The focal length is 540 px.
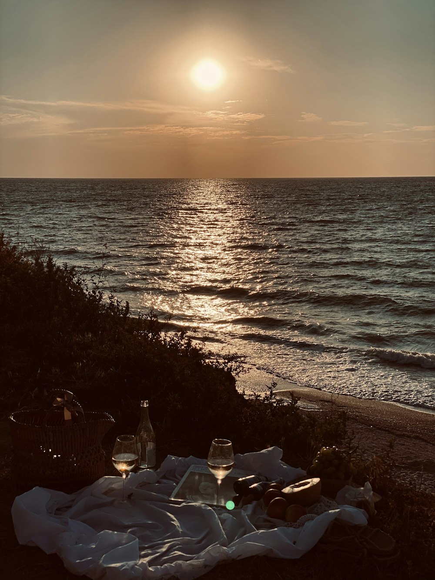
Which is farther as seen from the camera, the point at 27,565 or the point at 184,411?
the point at 184,411

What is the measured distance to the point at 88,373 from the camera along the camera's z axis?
7.39 metres

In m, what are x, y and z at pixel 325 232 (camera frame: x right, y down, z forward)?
(8.56, -4.60, 43.19)

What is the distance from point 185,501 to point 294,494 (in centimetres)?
90

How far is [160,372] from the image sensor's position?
7.45m

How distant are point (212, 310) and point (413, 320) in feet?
20.6

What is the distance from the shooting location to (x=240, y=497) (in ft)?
14.9

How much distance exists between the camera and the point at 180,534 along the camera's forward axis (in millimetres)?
4109

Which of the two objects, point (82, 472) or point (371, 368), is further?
point (371, 368)

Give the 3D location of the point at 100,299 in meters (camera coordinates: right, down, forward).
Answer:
(-2.24, 0.17, 10.40)

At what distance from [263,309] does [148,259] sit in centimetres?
1195

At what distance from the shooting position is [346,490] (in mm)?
4609

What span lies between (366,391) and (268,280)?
13102 mm

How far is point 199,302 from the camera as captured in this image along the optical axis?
18891mm

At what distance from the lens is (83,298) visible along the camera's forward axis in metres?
10.1

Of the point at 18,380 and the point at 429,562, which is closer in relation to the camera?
the point at 429,562

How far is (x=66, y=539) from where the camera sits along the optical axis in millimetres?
3910

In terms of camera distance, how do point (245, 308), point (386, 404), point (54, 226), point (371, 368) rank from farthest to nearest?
point (54, 226) > point (245, 308) > point (371, 368) > point (386, 404)

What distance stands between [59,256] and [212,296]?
410 inches

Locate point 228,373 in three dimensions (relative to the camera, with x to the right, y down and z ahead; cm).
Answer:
(16, 124, 812)

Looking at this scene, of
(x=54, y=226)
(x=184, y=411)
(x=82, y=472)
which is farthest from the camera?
(x=54, y=226)

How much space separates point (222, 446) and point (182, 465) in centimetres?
114

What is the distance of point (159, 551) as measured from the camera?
12.8ft
